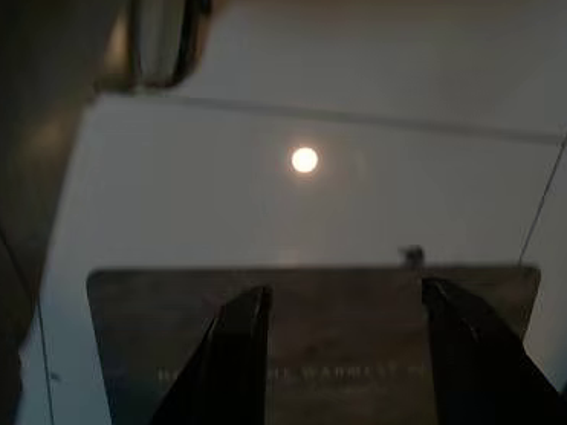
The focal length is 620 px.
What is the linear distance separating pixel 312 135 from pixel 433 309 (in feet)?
1.827

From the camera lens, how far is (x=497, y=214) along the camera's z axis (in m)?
0.719

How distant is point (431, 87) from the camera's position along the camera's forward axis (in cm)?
63.4

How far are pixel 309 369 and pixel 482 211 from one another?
316 mm

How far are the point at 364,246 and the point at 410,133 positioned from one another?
6.04 inches

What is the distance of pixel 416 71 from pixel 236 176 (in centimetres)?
22.4

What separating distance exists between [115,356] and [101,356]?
18 mm

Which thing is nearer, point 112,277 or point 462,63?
point 462,63

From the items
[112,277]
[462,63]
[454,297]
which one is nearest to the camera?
[454,297]

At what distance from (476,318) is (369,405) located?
0.832 m

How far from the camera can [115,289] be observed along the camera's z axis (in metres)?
0.762

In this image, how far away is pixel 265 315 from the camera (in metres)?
0.103

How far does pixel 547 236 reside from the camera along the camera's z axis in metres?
0.737

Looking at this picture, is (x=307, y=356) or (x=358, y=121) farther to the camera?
(x=307, y=356)

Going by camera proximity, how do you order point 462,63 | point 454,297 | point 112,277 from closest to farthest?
point 454,297, point 462,63, point 112,277

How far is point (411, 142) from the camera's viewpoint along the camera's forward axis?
66.8 cm

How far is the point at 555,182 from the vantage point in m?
0.697

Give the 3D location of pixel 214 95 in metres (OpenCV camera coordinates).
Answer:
(-0.070, -0.120, 0.632)

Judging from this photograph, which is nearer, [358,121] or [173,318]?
[358,121]

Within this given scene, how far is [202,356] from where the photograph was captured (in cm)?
8.7

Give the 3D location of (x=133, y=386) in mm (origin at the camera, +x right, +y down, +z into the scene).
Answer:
(-204, 236, 845)

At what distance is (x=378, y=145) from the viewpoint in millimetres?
668

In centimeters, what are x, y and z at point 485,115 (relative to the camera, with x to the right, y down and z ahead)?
(21.6, -10.4, 65.2)
